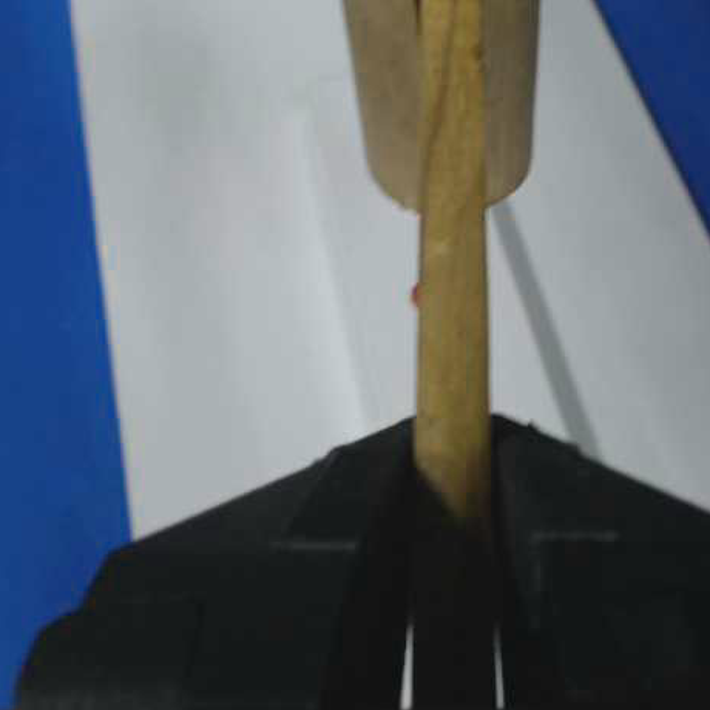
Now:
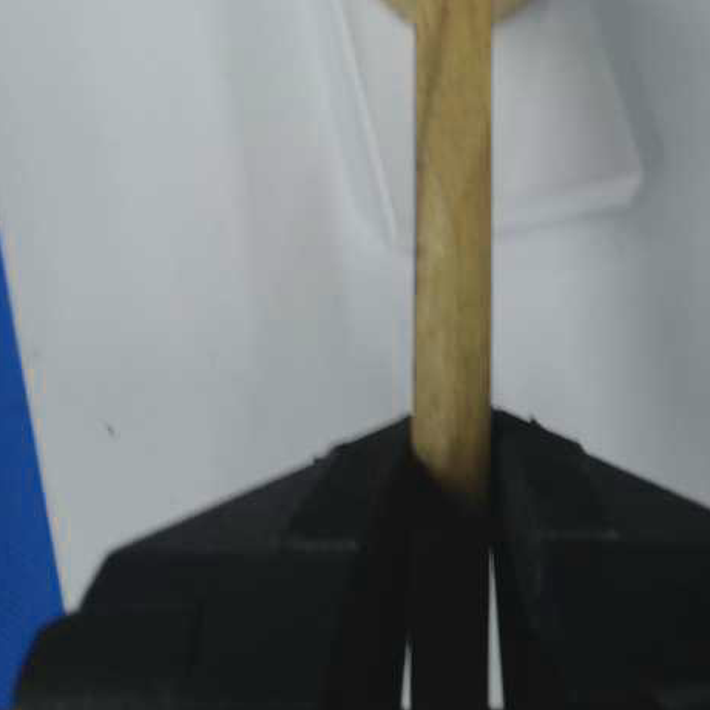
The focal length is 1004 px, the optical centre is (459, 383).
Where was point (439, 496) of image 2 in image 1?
moved
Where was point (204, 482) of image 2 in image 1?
out of view
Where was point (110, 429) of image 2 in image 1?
out of view
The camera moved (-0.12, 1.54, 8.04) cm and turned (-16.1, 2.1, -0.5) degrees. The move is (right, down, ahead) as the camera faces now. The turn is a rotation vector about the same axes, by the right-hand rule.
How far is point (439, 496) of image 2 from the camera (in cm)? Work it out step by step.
Same point in image 1: it moved, so can't triangulate
Estimated depth ≈ 12.8 cm
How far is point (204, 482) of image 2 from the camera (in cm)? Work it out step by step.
Same point in image 1: out of view, so can't triangulate
Estimated depth ≈ 22.0 cm
